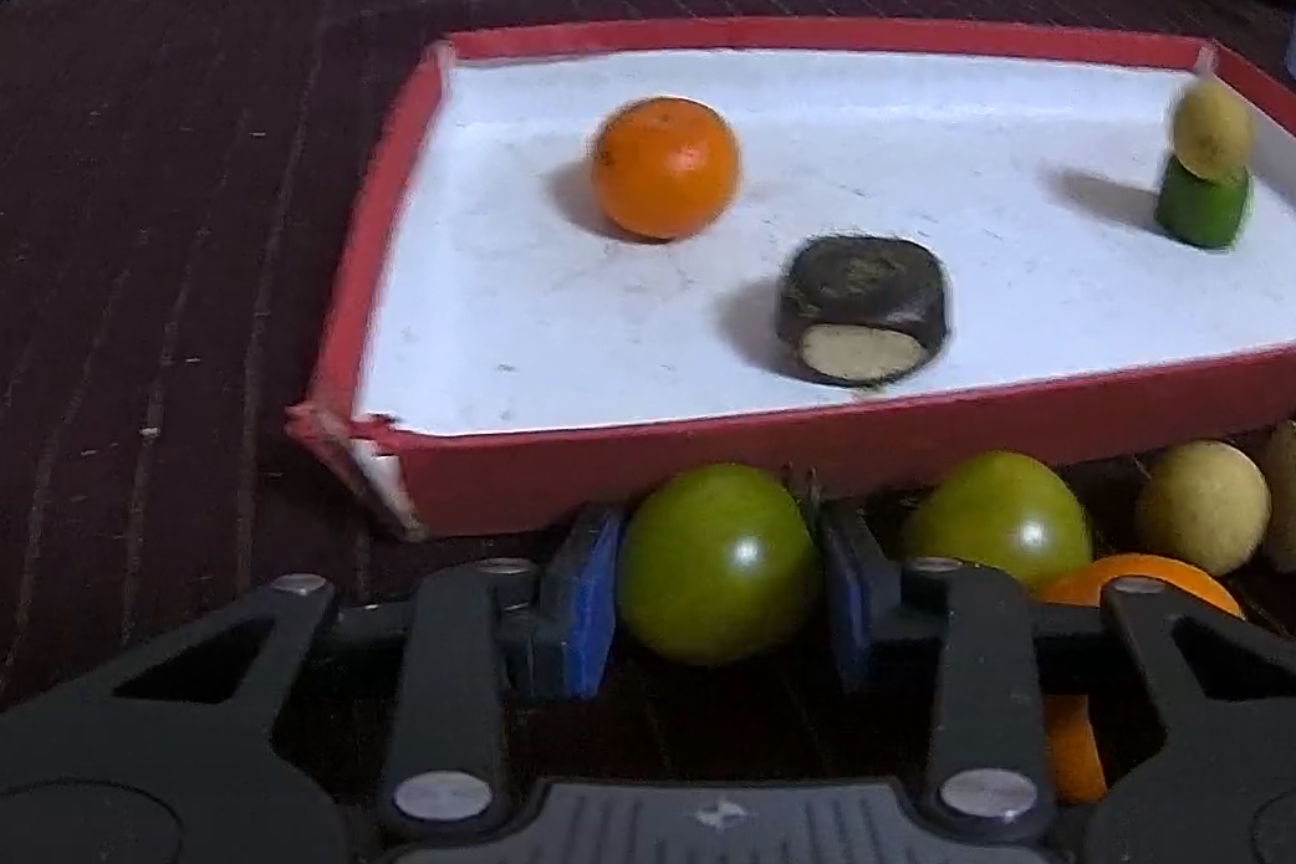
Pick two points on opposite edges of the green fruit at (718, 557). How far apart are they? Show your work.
Physical size: about 3.1 cm
Edge pixels: (718, 464), (718, 665)
Size in the image = 665 - 464 = 201 px
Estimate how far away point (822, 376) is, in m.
0.217
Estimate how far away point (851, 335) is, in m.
0.204
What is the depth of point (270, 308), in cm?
22.7
